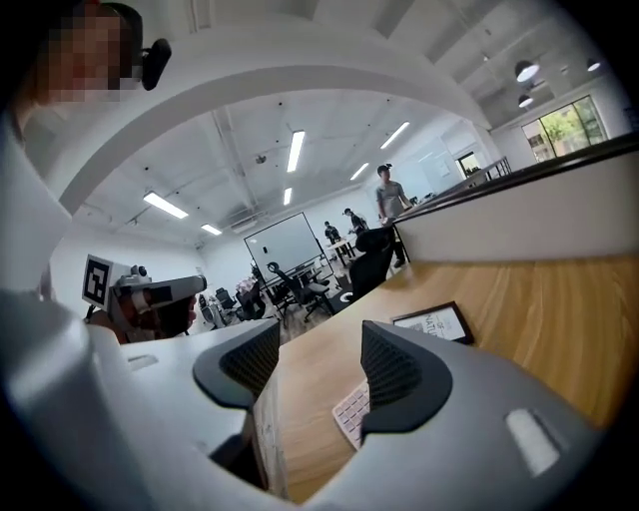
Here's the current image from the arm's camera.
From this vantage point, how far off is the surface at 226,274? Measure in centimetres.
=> Around 519.6 cm.
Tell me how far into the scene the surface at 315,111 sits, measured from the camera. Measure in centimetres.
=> About 277.1 cm from the camera.
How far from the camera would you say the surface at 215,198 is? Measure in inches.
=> 145.7 in, roughly.
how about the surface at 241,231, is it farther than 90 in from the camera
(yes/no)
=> Yes.
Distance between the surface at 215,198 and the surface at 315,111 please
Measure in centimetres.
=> Around 350.6 cm, point to point.
